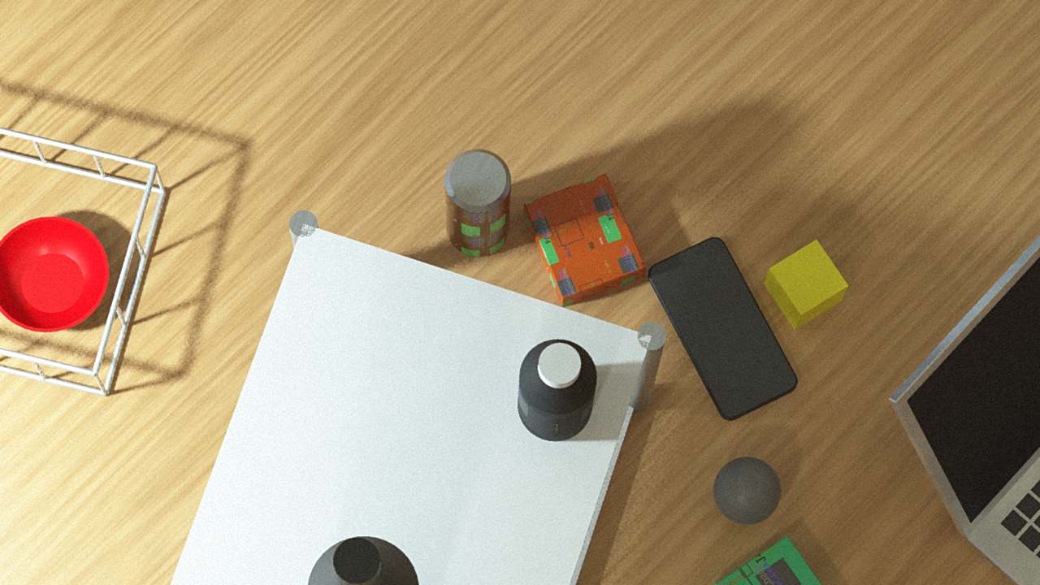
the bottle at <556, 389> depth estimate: 6.8 ft
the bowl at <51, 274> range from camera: 7.9 ft
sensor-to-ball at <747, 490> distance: 7.6 ft
